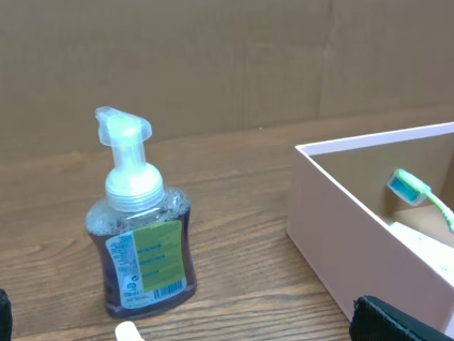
1. Poking the toothpaste cap at 126,334 so it moves toward the image's vertical centre line: right or left side?
left
2. Turned upside down by a half turn, would the image show the toothpaste cap at 126,334 in its right half?
yes
3. Which of the soap pump bottle at 136,220 or the toothpaste cap at 126,334 survives longer if the picture is cropped downward from its top?
the toothpaste cap
4. After a quarter turn clockwise of the image, which of the soap pump bottle at 136,220 or the toothpaste cap at 126,334 lies closer to the left edge?
the toothpaste cap
5. To tow the soap pump bottle at 136,220 toward the nearer side edge of the picture, do you pull it left?
yes
